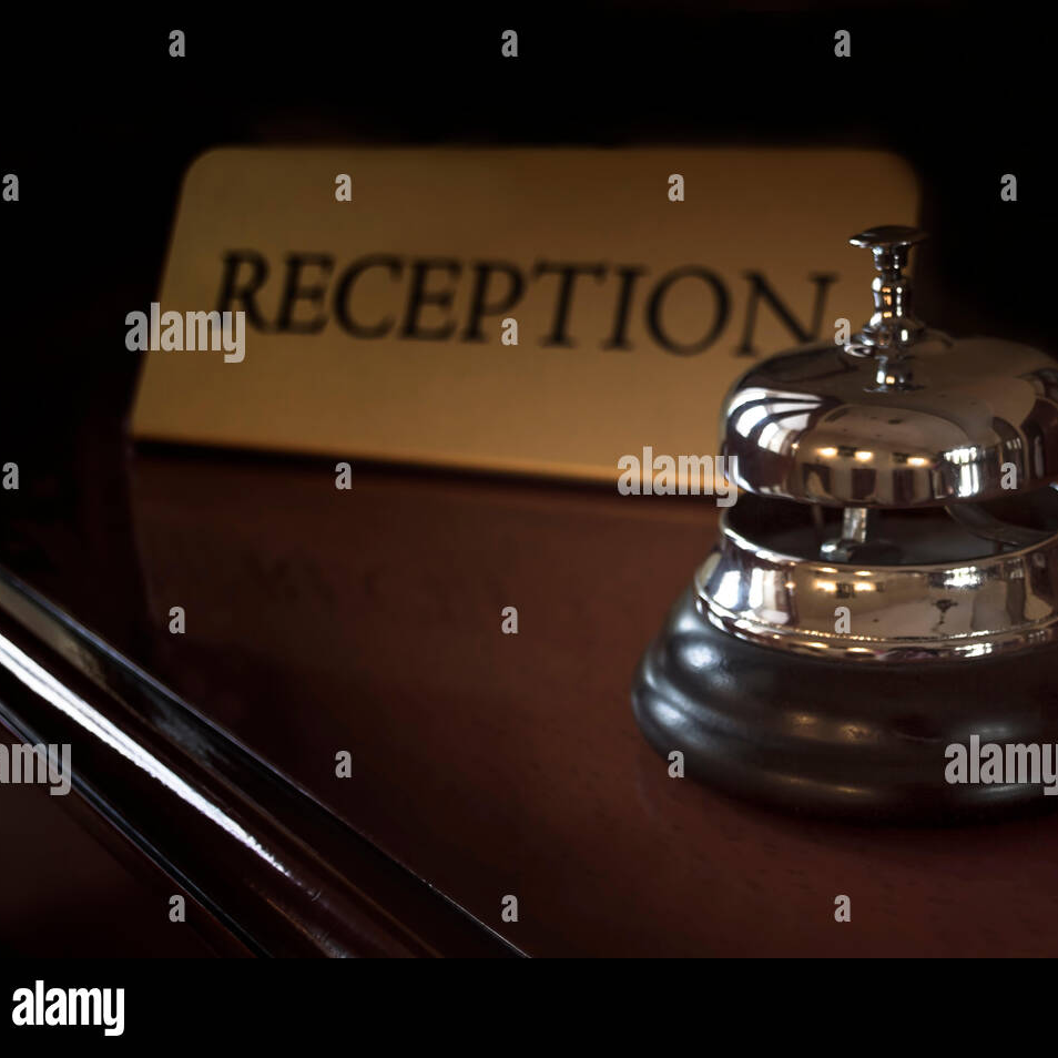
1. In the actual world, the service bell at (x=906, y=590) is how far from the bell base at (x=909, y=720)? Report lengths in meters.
approximately 0.020 m
